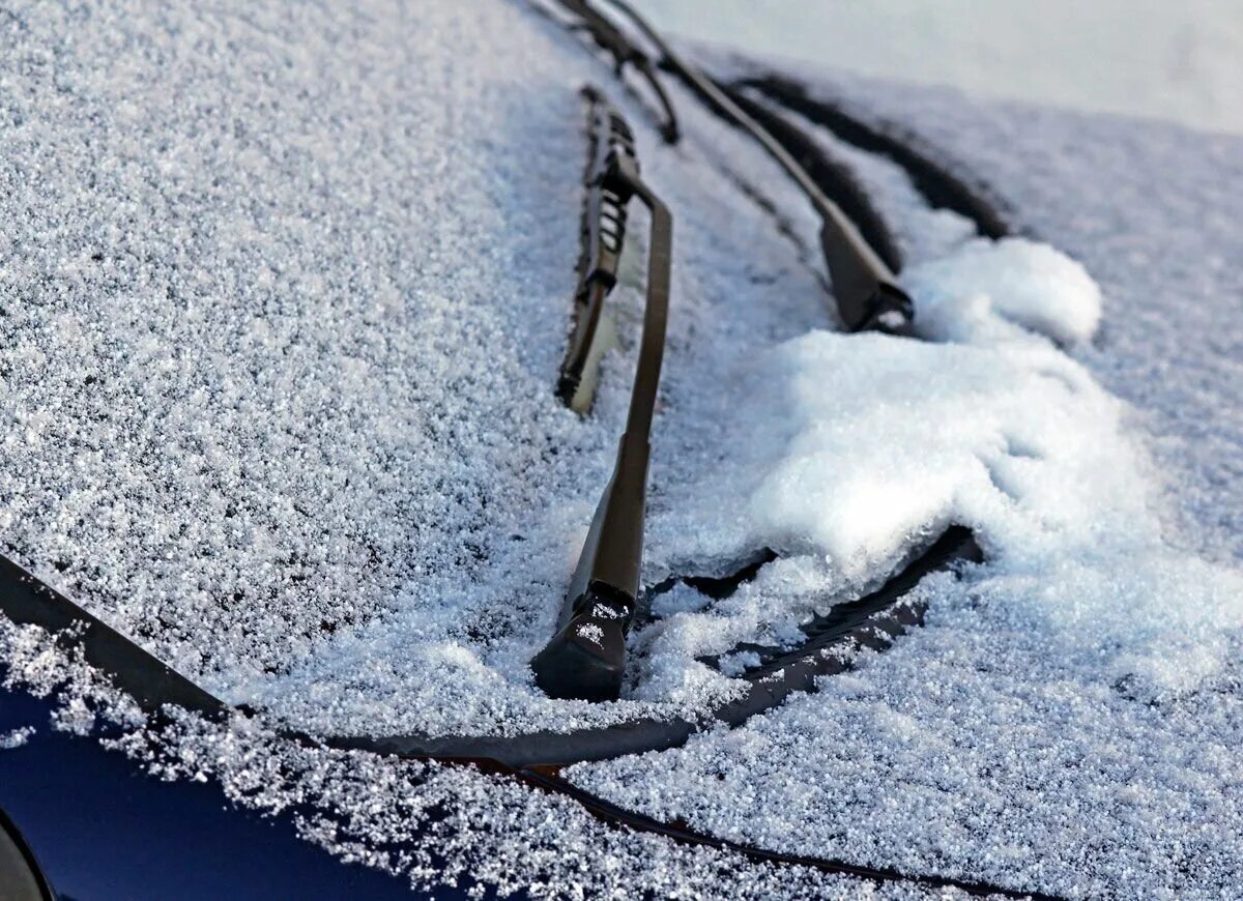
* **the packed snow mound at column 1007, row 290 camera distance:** 1.9 m
